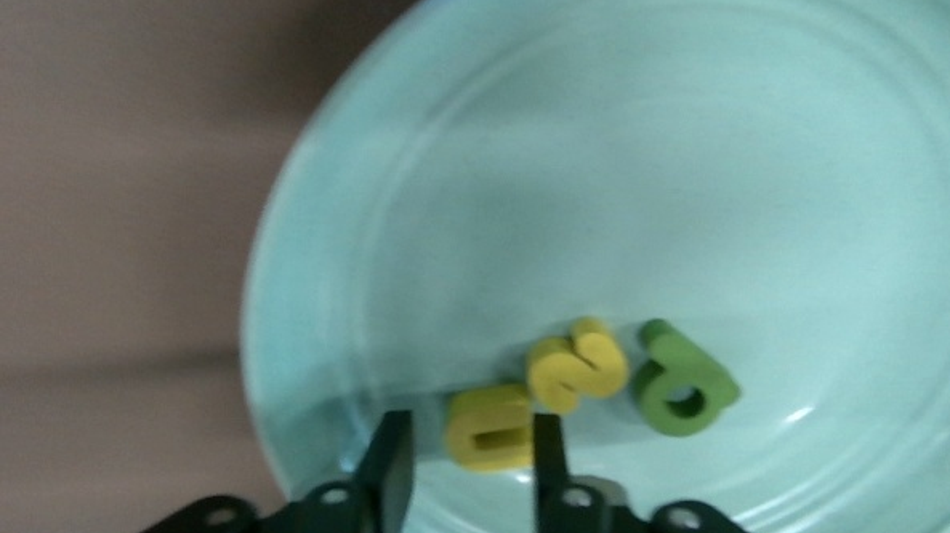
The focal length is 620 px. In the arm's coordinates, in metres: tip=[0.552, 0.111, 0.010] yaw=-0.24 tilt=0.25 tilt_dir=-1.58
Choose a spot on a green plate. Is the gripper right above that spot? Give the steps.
Green plate: at (769, 80)
Where the gripper would land: (475, 445)
Gap right in the picture ≈ 0.072 m
Gap up in the picture ≈ 0.095 m
Picture right, in the arm's axes = (cos(yaw), sin(yaw)) = (cos(-0.24), sin(-0.24)) = (0.971, -0.238)
Picture up, in the arm's axes = (-sin(yaw), cos(yaw)) = (0.238, 0.971)
Move = gap right × picture right + gap up × picture up = 0.072 × (0.971, -0.238) + 0.095 × (0.238, 0.971) = (0.093, 0.075) m
New position = tip + move = (0.552, 0.111) + (0.093, 0.075) = (0.645, 0.186) m
Distance to move = √(0.093² + 0.075²) = 0.119 m
Lined up (within 0.02 m)? 0.119 ≥ 0.02, so no
